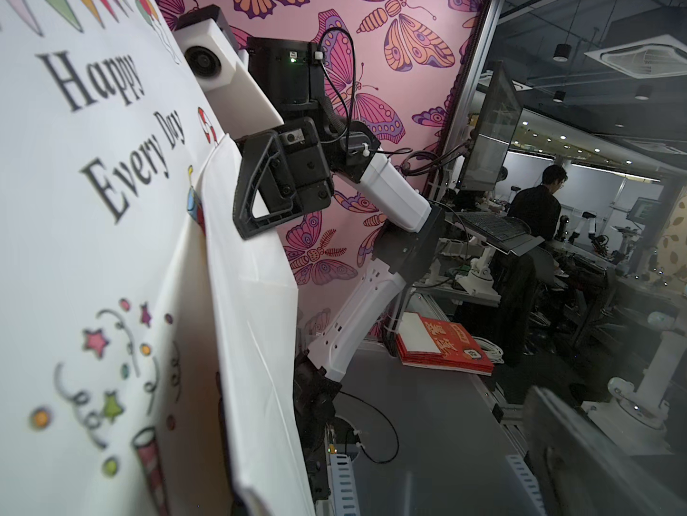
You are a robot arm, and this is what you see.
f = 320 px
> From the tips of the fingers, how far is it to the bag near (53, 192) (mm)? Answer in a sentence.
The gap between the jaw tips and the bag near (53, 192) is about 92 mm.
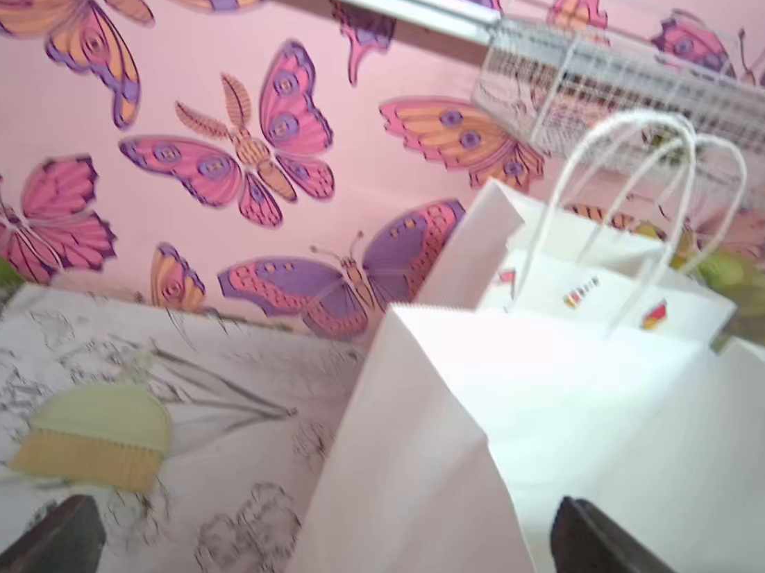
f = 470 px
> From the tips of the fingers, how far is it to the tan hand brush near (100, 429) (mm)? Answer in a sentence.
The gap between the jaw tips and the tan hand brush near (100, 429) is about 407 mm.
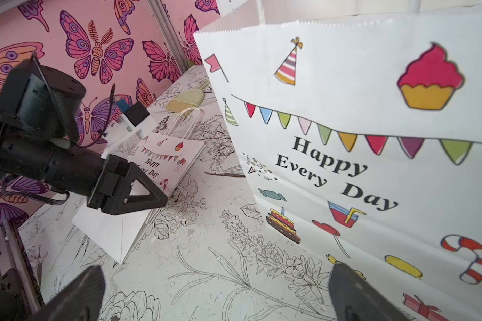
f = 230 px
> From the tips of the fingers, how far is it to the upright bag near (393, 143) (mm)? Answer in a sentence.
The gap between the jaw tips and the upright bag near (393, 143) is about 112 mm.
